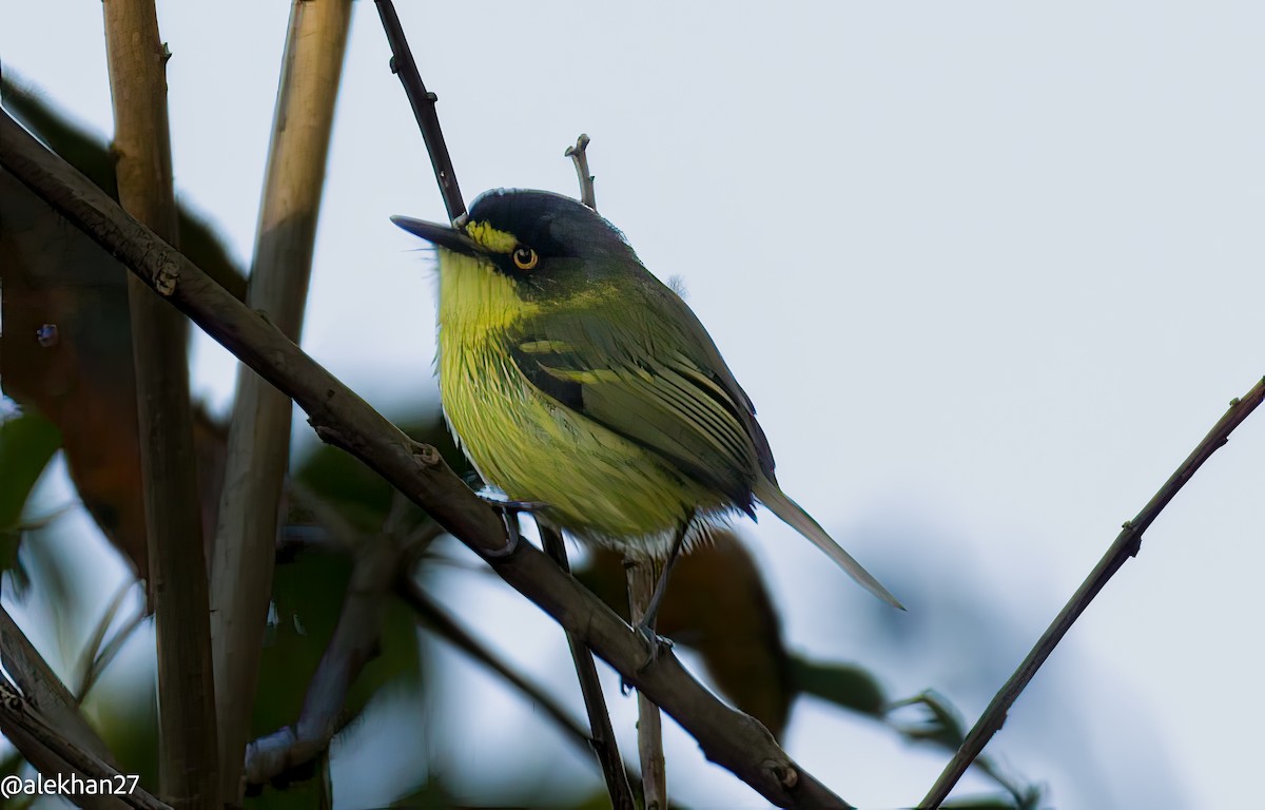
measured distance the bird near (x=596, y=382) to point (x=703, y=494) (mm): 21
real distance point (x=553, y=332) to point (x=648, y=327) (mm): 15
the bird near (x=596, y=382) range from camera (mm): 255
